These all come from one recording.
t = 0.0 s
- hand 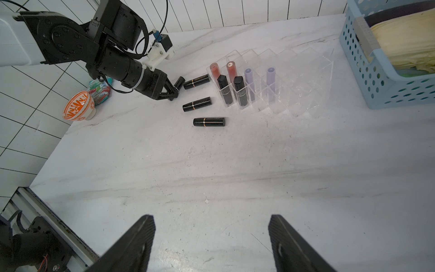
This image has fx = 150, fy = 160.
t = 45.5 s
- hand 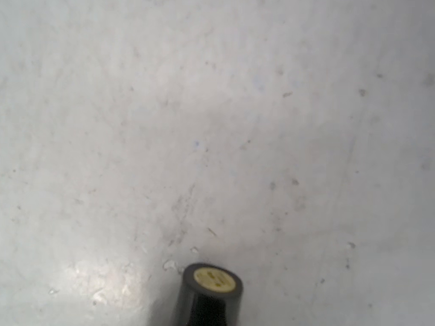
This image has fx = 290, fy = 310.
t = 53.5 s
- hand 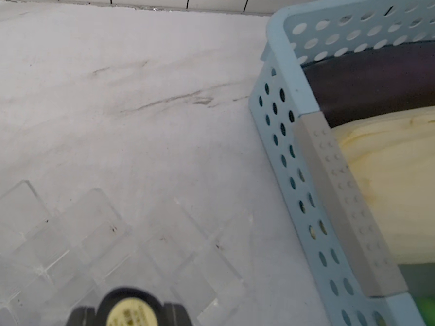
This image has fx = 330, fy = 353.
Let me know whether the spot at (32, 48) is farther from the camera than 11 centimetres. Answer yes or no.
yes
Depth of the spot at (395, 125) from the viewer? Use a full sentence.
From the viewpoint of this photo, the spot at (395, 125) is 20.5 centimetres away.
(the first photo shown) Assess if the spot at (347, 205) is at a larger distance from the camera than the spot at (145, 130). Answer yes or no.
no
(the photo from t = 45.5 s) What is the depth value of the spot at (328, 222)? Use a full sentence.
The estimated depth of the spot at (328, 222) from the camera is 8.9 centimetres.
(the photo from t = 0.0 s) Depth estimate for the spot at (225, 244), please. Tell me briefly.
The spot at (225, 244) is at a depth of 27.1 centimetres.
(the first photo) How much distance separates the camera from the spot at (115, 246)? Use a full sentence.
From where the picture was taken, the spot at (115, 246) is about 6.7 centimetres away.
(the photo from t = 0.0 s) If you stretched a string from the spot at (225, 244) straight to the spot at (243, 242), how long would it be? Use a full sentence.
In the real scene, the spot at (225, 244) and the spot at (243, 242) are separated by 3.1 centimetres, point to point.
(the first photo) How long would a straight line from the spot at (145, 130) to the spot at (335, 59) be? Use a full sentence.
The 3D distance between the spot at (145, 130) and the spot at (335, 59) comes to 51.4 centimetres.
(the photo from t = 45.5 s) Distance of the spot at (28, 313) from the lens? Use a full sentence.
The spot at (28, 313) has a depth from the camera of 9.2 centimetres.
